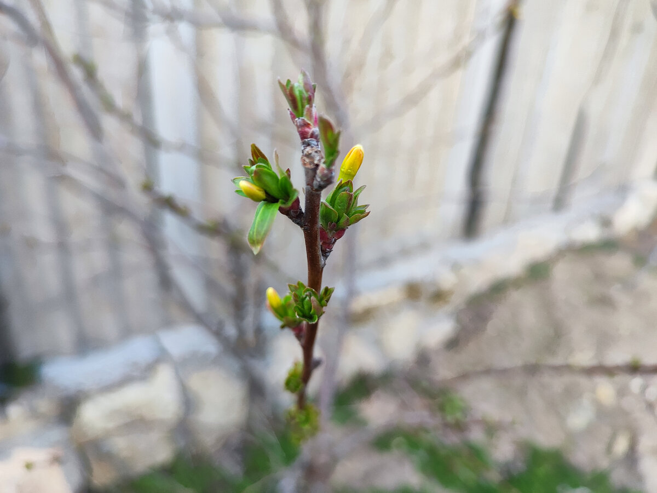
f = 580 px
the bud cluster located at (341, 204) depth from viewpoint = 8.0 inches
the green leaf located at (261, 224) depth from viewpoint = 7.4 inches
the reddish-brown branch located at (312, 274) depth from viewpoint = 8.5 inches
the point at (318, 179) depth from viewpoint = 7.2 inches
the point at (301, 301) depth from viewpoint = 8.7 inches
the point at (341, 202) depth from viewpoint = 8.0 inches
